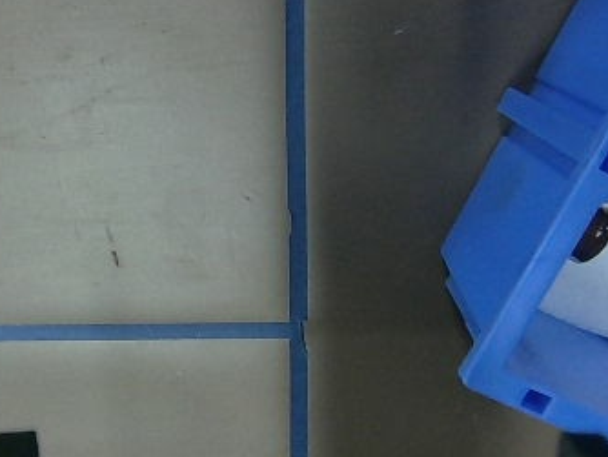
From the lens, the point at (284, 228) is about 18 in away.
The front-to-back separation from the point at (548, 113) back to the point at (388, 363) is 4 in.
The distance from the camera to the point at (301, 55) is 17 in.
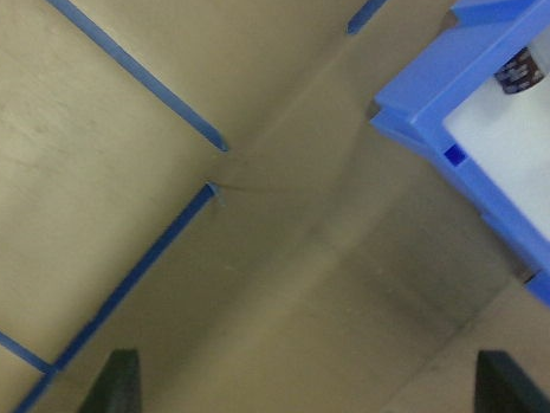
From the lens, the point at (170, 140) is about 16 in away.
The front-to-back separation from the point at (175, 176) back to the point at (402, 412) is 3 in.
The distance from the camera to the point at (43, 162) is 16 in.
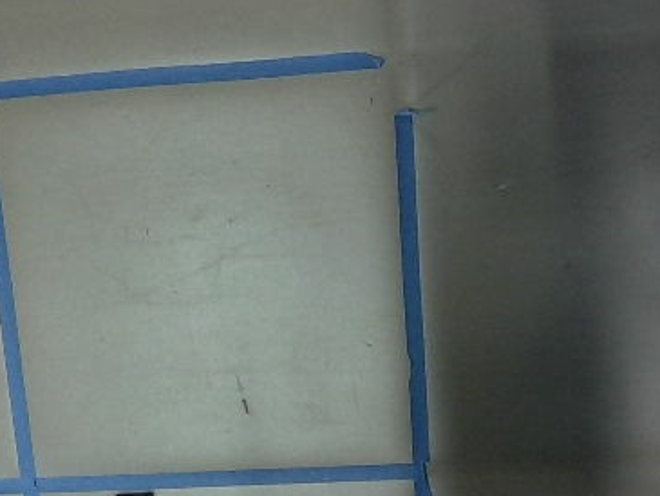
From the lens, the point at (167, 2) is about 18 in away.
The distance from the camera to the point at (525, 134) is 18 in.
